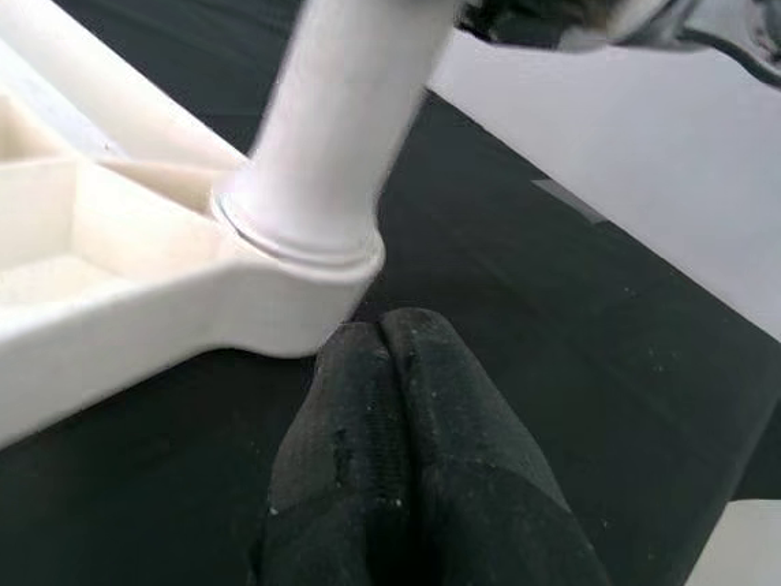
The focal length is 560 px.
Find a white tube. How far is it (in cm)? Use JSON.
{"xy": [373, 30], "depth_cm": 15.2}
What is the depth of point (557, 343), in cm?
31.8
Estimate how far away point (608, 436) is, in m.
0.274
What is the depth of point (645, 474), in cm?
26.4
